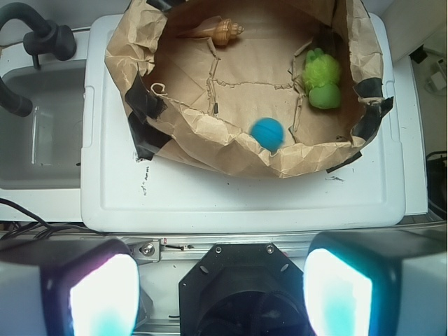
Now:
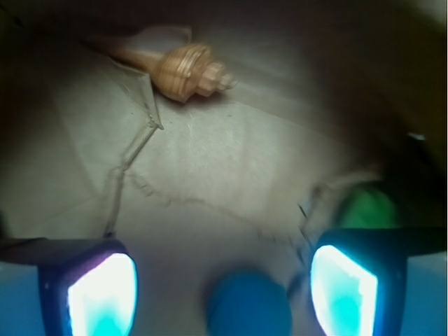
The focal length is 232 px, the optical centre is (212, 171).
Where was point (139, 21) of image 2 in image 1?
[198, 20]
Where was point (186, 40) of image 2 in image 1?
[220, 20]
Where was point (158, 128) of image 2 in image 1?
[219, 59]
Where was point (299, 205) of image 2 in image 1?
[287, 70]
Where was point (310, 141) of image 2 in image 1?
[282, 44]
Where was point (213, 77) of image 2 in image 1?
[235, 28]
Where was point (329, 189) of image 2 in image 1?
[295, 56]
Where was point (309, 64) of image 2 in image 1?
[269, 12]
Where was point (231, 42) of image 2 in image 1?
[235, 16]
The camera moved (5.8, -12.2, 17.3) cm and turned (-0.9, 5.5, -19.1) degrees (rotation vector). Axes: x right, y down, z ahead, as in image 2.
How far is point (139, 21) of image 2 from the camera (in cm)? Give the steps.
Match in image 1: (198, 20)
Lens distortion: too large to triangulate
Depth by eye ≈ 11.5 cm
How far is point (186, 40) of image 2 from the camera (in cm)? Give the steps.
Match in image 1: (220, 20)
Lens distortion: too large to triangulate
Depth by eye ≈ 10.8 cm
